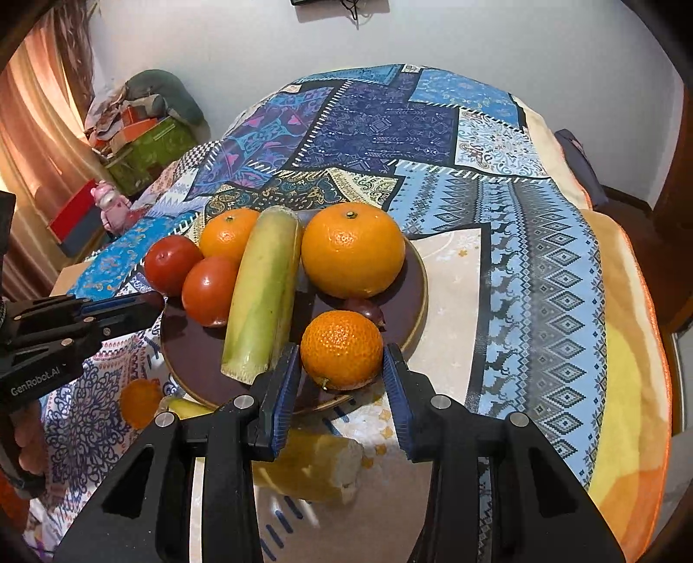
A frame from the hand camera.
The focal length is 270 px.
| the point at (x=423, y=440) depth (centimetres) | 6 |
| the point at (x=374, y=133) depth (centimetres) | 33 |
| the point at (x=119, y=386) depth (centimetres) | 15 |
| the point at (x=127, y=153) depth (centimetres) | 96 |
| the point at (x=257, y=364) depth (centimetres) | 12 |
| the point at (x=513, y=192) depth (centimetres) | 21 |
